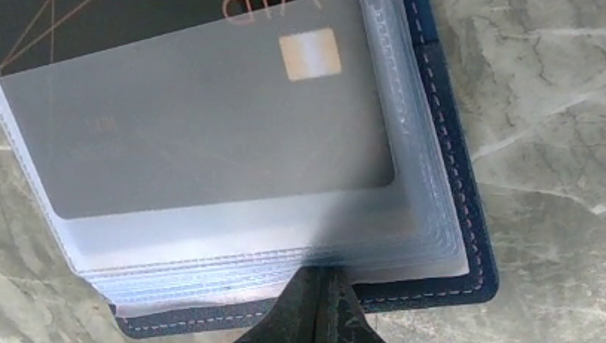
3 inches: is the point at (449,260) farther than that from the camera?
yes

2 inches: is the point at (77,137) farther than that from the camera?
yes

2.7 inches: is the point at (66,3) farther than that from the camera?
yes

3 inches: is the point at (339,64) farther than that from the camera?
yes

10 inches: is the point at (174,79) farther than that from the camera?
no

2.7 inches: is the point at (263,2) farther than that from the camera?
yes

